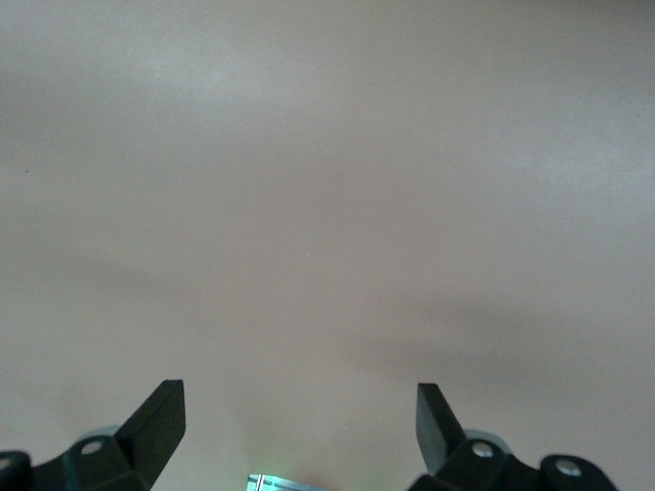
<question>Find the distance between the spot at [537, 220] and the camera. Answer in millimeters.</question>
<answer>554 mm, roughly.</answer>
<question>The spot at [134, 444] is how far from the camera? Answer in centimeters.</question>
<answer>It's roughly 11.3 cm from the lens.</answer>
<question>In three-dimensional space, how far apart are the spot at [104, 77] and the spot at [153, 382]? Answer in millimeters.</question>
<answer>My estimate is 464 mm.</answer>
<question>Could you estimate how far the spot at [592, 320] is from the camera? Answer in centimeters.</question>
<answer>57.6 cm.</answer>
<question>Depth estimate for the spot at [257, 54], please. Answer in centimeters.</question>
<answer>Around 53.3 cm.</answer>
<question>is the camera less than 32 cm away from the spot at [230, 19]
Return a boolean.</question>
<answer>False</answer>
